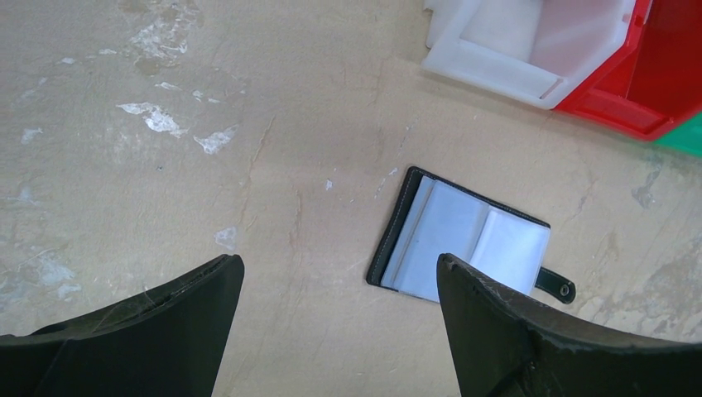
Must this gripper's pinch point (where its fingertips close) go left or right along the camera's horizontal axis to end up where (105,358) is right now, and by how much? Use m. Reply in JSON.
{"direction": "left", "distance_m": 0.040}

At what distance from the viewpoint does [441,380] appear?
337 mm

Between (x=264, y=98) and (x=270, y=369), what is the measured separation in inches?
8.34

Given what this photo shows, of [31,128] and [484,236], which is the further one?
[484,236]

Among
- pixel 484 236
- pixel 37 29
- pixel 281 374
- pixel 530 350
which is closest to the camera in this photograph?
pixel 530 350

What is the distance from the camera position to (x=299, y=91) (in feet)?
0.85

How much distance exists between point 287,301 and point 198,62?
0.610 feet

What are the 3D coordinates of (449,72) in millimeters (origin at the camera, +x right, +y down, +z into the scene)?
(68, -95, 259)

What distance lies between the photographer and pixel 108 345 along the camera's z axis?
0.07 m

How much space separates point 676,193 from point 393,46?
364mm

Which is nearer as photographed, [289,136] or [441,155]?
[289,136]

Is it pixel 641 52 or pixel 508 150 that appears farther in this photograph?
pixel 641 52

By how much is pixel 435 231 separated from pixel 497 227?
6.1 centimetres

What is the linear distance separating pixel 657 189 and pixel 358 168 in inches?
13.39

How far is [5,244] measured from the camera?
0.731 ft

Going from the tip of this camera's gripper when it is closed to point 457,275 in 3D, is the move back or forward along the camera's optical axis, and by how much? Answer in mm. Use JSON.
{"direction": "back", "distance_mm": 28}

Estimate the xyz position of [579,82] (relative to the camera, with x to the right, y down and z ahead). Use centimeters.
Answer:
(16.7, -9.0, 26.4)

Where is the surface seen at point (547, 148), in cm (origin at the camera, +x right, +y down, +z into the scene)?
(17.9, -5.0, 33.1)

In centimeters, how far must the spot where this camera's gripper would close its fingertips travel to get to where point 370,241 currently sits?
14.7

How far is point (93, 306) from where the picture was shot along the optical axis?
24.3 centimetres

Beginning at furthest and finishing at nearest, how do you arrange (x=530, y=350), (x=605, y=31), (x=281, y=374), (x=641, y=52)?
1. (x=641, y=52)
2. (x=281, y=374)
3. (x=605, y=31)
4. (x=530, y=350)

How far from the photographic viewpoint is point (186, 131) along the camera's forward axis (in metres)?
0.24

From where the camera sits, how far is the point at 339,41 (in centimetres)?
26.3

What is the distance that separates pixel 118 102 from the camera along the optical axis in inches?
9.00

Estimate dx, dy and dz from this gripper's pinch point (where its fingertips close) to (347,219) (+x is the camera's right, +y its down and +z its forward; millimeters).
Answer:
(0, -11, 137)

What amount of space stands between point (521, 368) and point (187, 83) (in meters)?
0.25

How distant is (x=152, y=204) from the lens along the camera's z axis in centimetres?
24.4
